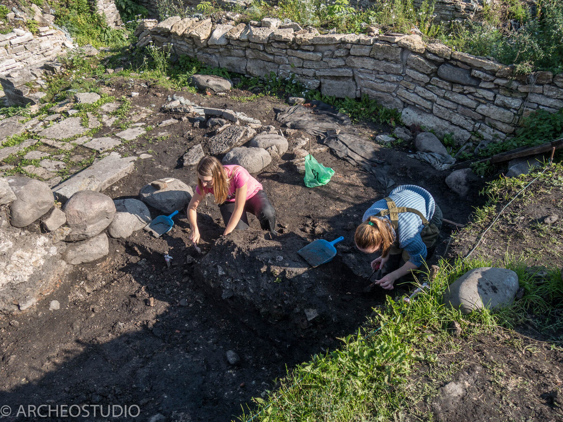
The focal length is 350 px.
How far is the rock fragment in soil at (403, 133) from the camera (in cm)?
598.0
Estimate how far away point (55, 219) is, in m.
3.844
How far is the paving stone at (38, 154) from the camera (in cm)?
536.7
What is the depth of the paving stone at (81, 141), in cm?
569.1
